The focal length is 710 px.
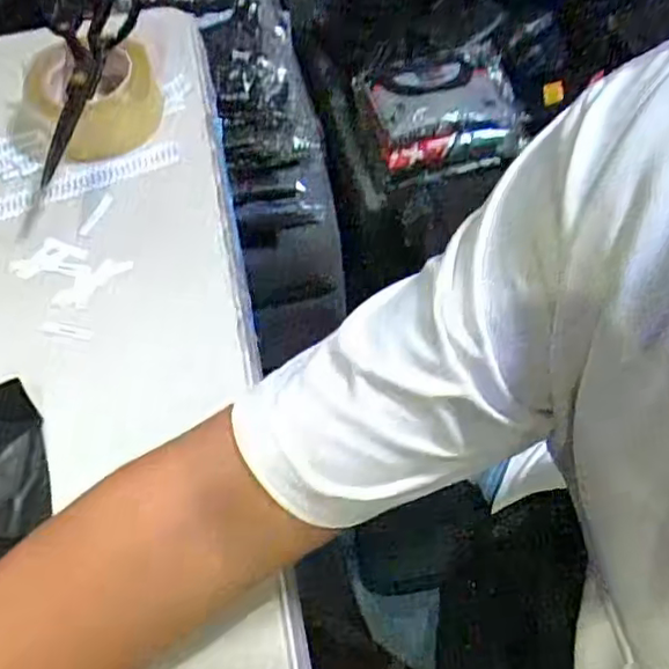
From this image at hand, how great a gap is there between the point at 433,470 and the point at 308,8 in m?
0.95

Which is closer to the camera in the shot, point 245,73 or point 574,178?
point 574,178

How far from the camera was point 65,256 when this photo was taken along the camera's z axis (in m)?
0.58

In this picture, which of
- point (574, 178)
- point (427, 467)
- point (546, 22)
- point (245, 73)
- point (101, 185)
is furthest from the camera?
point (546, 22)

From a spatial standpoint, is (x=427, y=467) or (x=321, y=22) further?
(x=321, y=22)

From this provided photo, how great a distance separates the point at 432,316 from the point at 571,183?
0.254 feet

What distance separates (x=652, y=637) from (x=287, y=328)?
2.806ft

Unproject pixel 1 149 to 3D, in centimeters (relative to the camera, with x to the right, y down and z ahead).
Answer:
(-29.8, -16.5, 63.2)

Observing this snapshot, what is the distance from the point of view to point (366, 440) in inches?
12.01

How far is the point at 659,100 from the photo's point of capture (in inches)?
10.03

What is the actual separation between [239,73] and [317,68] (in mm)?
435

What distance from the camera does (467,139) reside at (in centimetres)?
113.8

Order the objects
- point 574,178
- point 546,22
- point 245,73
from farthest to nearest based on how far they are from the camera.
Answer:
1. point 546,22
2. point 245,73
3. point 574,178

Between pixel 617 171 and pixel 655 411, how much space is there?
92 millimetres

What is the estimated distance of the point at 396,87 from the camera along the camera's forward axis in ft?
3.61

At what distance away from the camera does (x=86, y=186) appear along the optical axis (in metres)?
0.62

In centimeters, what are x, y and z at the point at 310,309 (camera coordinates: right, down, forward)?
(-3.8, -4.0, 113.3)

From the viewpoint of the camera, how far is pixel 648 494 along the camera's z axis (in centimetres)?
28.6

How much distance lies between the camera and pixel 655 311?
254 millimetres

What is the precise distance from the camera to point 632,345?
0.26 metres

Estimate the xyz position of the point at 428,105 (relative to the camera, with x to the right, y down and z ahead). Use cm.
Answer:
(14.7, -35.7, 110.2)

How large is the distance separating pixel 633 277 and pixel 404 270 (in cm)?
98.5

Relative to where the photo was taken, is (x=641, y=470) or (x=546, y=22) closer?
(x=641, y=470)
